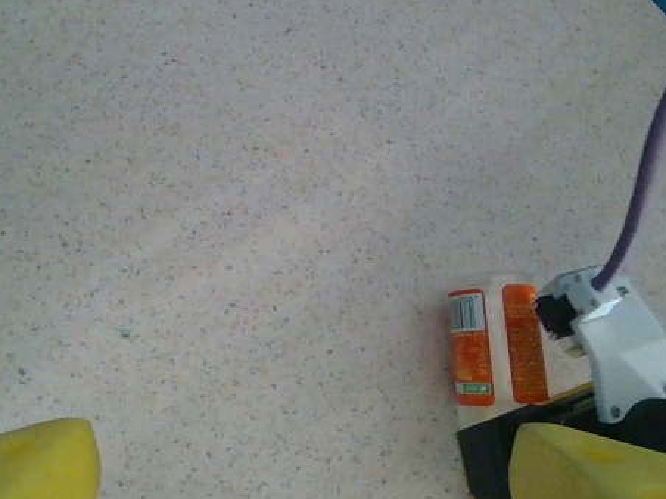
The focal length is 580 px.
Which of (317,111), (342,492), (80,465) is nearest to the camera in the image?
(80,465)

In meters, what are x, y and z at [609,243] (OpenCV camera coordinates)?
(0.235, -0.005, 0.504)

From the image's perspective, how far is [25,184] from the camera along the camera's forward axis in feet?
1.220

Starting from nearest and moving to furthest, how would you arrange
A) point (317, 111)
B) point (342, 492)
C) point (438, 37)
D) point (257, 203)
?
point (342, 492)
point (257, 203)
point (317, 111)
point (438, 37)

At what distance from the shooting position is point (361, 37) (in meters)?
0.502

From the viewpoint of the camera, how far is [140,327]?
14.34 inches

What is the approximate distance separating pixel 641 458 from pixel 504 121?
474 mm

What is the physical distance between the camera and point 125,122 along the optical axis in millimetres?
409

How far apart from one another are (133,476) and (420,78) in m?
0.385

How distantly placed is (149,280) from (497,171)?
0.300 m

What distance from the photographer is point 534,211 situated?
1.615ft

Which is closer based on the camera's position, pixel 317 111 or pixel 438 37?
pixel 317 111

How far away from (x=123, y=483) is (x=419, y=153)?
1.070 ft

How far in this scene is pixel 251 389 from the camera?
0.373 m

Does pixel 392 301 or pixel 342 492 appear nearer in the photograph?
pixel 342 492

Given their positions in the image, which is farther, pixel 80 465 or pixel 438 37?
pixel 438 37

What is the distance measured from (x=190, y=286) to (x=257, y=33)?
22.5 cm

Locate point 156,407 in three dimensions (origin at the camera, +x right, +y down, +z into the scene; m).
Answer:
(-0.110, 0.098, 0.351)

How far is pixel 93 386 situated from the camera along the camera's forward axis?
344 mm

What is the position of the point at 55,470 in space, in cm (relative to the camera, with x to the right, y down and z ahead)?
(-3.9, 3.1, 7.7)

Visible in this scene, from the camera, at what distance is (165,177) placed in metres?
0.404

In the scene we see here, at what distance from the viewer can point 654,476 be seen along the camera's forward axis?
0.242ft

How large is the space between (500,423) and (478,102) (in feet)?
1.004
